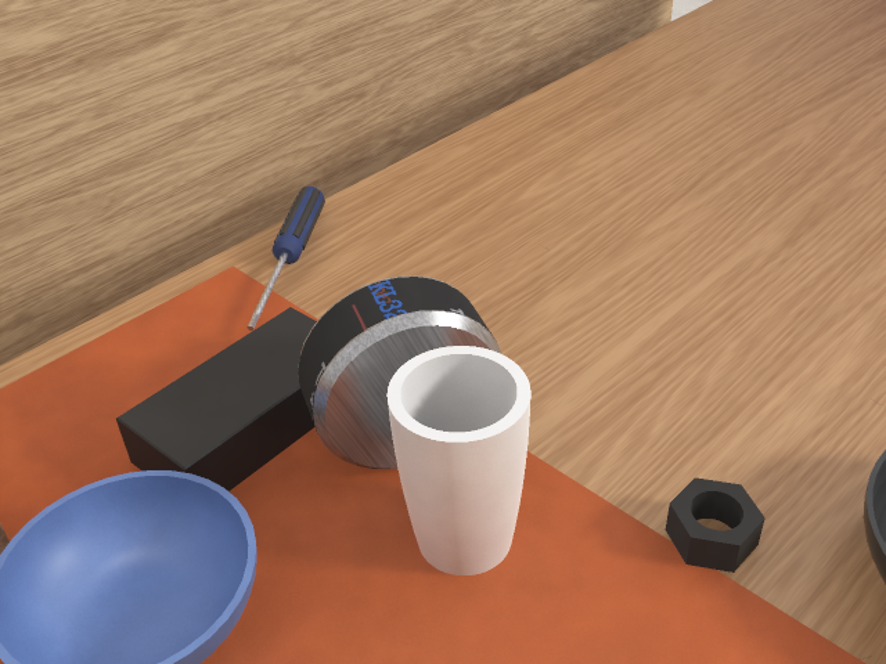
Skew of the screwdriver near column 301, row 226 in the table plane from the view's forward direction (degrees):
10 deg
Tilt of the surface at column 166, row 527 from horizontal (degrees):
46 deg
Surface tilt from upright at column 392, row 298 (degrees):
89 deg
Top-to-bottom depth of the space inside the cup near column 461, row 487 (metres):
0.079m
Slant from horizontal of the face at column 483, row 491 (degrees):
87 deg
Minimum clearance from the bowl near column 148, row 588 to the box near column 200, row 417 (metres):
0.006m
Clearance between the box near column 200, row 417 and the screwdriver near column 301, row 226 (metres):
0.023m
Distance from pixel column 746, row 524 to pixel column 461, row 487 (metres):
0.119m
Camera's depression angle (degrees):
38 deg
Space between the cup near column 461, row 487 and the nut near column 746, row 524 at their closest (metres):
0.061m
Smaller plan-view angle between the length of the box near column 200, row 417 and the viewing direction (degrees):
43 deg
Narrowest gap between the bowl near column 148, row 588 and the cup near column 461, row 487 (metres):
0.058m
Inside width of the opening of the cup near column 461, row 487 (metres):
0.043m
